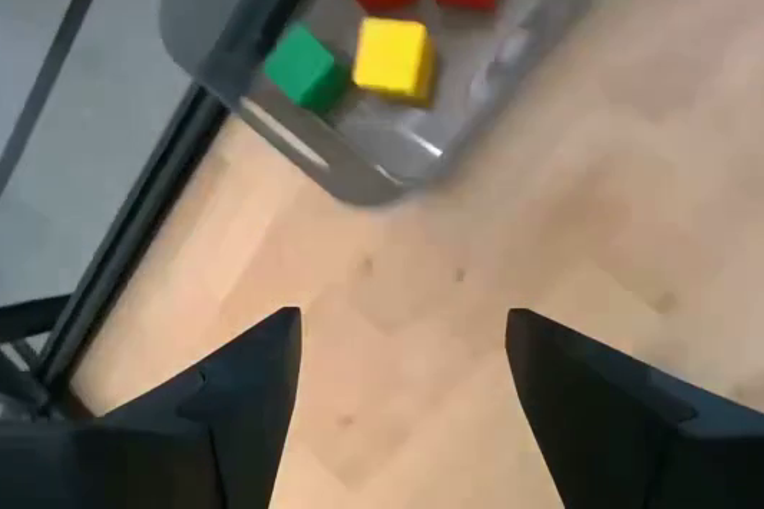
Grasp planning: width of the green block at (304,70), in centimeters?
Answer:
I'd put it at 3.0 cm.
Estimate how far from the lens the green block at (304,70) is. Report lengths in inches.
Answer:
Depth: 9.0 in.
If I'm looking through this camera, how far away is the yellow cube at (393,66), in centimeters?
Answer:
Roughly 21.4 cm from the viewpoint.
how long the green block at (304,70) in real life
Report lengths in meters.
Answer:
Estimated 0.041 m.
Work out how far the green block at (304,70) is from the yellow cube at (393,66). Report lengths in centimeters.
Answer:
I'd say 4.6 cm.
